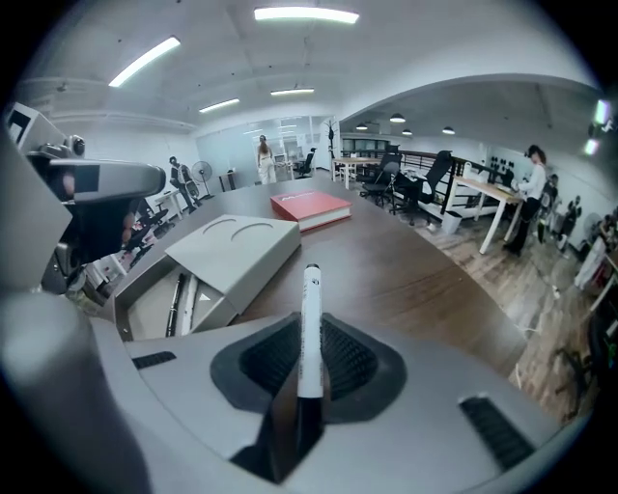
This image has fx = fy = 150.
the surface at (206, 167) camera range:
410.5 centimeters
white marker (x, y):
(310, 324)
